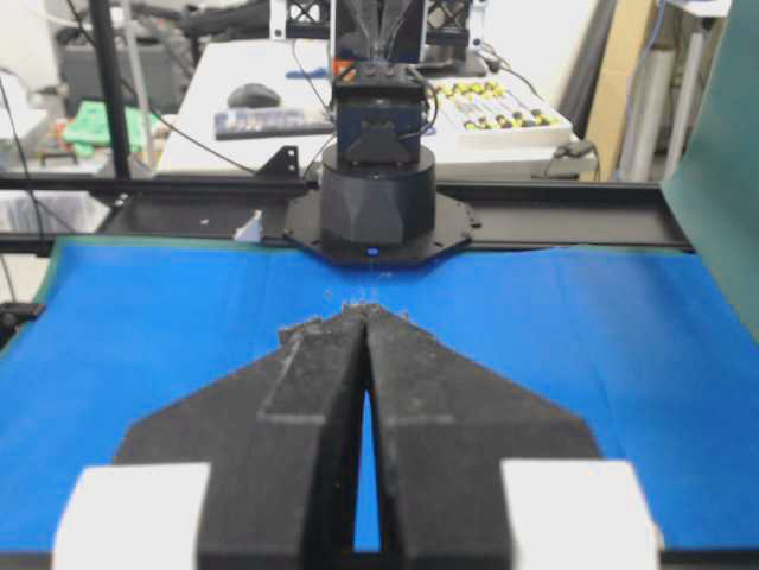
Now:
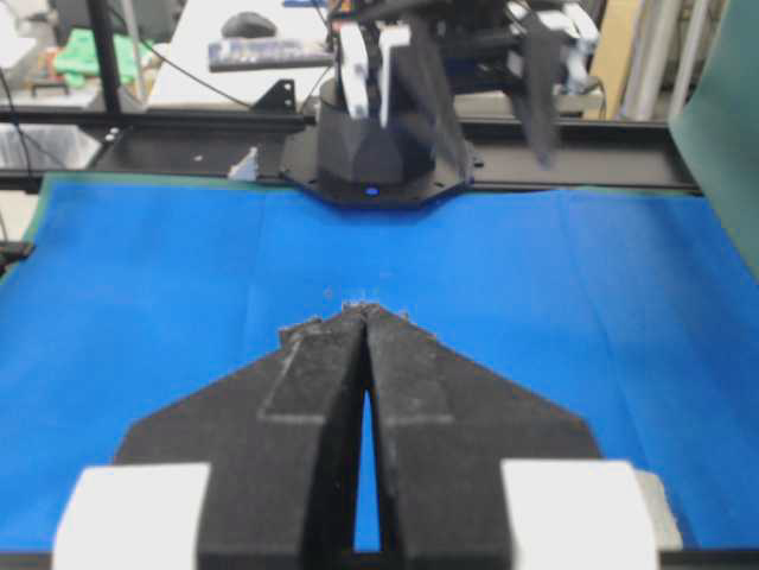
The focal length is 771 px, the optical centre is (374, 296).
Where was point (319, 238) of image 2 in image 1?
[322, 296]
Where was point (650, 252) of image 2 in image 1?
[645, 308]
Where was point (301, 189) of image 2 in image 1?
[304, 250]
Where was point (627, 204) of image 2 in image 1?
[622, 261]
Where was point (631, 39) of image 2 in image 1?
[625, 106]
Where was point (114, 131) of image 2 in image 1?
[123, 196]
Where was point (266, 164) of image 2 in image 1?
[270, 226]
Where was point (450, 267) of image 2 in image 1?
[449, 324]
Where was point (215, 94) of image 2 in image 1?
[221, 161]
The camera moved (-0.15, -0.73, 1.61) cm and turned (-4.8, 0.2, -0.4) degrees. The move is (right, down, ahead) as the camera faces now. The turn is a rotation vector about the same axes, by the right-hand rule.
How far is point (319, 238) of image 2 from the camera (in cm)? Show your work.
Match in image 1: (322, 296)
Lens distortion: small
Without the rotation = (322, 296) rotated by (4.8, -0.2, 0.4) degrees = (319, 231)
Disparity in y = 231 - 238 = -7 px, too small to triangulate
Depth ≈ 70.9 cm
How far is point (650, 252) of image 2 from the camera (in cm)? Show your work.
Match in image 1: (645, 308)
Lens distortion: small
Without the rotation = (645, 308) rotated by (4.8, -0.2, 0.4) degrees = (643, 245)
Disparity in x = 643 - 650 = -7 px, too small to triangulate
Depth ≈ 70.9 cm
